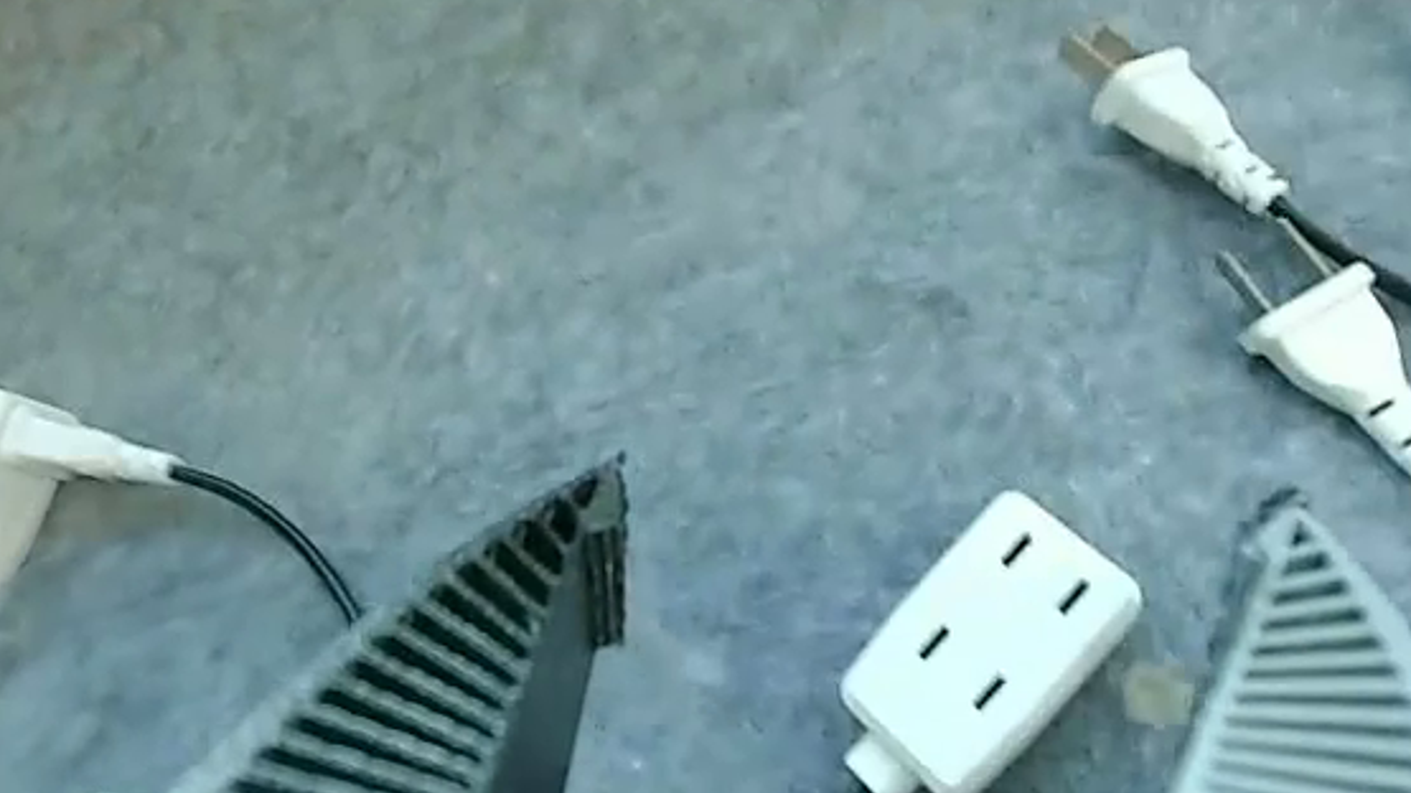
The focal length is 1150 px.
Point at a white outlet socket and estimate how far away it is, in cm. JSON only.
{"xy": [982, 651], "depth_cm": 19.6}
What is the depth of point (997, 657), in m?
0.195
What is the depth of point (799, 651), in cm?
22.4
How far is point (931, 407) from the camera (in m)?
0.237
